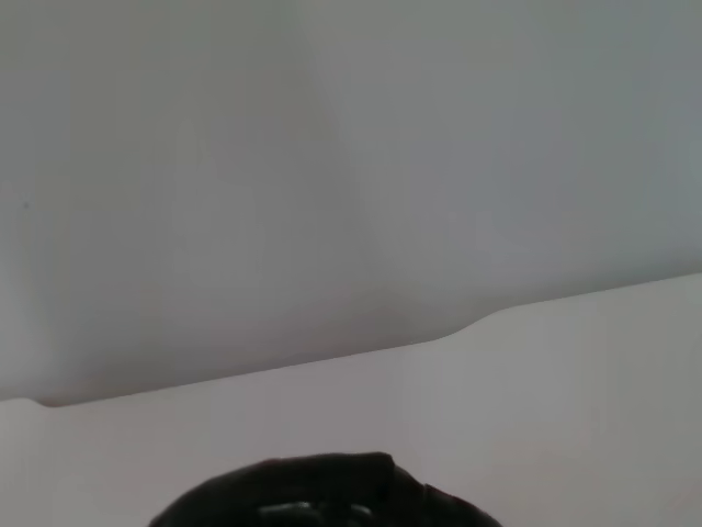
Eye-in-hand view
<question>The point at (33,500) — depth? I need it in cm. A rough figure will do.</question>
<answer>44 cm</answer>
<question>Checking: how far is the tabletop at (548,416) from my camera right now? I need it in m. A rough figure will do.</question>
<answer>0.37 m</answer>
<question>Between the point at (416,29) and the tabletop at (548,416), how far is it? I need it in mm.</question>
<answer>231 mm</answer>
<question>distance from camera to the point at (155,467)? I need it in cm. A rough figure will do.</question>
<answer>44 cm</answer>
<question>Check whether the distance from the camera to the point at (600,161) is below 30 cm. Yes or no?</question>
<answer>no</answer>
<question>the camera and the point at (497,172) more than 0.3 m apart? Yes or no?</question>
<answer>yes</answer>
